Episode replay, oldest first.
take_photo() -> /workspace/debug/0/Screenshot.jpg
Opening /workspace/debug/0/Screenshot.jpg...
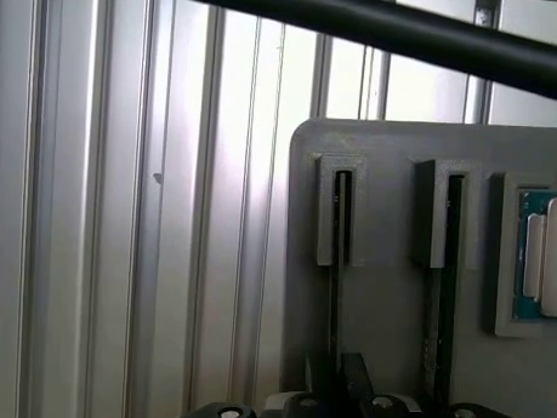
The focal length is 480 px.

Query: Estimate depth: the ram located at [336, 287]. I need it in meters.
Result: 0.162
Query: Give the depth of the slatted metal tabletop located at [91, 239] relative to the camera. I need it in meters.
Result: 0.181
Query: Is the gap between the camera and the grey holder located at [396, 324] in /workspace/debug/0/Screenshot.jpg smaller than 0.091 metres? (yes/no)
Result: No.
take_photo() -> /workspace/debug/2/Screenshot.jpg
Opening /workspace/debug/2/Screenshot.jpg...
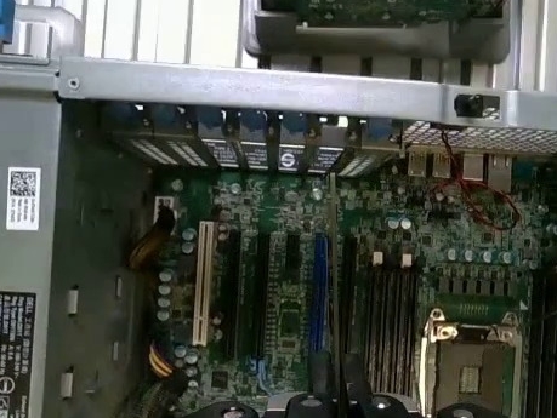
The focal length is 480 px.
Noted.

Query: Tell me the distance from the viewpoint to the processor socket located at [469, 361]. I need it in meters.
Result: 0.340
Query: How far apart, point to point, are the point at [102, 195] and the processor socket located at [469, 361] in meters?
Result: 0.275
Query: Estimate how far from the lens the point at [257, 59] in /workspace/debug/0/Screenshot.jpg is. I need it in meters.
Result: 0.179
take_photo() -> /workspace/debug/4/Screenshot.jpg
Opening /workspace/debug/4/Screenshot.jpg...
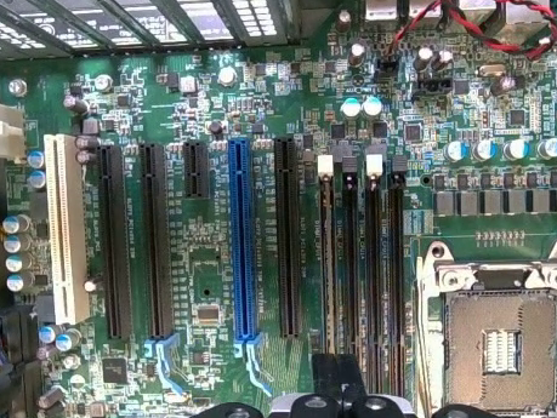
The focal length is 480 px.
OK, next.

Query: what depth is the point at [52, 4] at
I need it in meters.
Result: 0.174
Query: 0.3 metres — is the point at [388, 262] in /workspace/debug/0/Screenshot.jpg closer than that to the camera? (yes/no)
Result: Yes.
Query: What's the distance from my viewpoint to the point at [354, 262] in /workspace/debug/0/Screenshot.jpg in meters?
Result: 0.151
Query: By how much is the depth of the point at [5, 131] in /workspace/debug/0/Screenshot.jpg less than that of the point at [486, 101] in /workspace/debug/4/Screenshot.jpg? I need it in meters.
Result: 0.031
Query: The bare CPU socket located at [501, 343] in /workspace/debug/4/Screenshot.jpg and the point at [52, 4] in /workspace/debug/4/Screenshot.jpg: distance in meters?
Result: 0.228
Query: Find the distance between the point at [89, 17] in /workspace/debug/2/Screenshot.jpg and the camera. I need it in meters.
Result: 0.372
